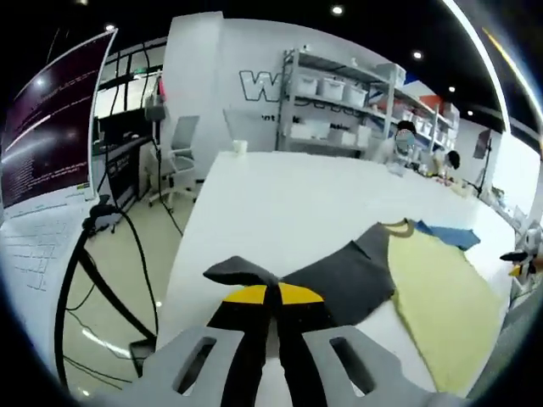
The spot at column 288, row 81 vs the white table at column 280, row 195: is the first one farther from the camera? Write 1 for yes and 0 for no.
1

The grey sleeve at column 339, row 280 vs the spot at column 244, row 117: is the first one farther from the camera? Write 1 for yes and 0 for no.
0

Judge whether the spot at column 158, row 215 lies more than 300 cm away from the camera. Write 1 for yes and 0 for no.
0

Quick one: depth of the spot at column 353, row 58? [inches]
Around 63.9 in

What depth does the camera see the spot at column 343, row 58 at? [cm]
Around 206.9 cm

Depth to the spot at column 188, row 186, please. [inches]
Around 87.3 in

